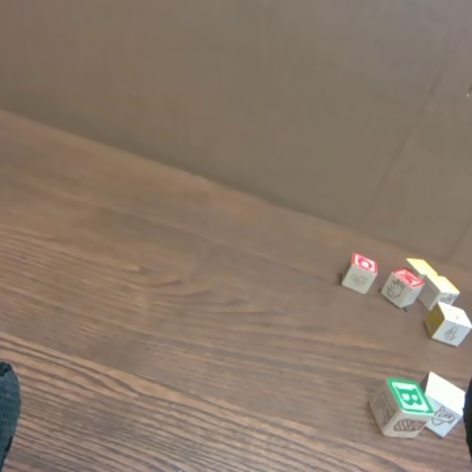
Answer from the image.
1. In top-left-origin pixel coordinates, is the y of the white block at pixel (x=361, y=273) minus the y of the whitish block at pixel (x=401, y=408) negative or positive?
negative
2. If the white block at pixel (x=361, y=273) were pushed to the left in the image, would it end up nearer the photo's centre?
yes
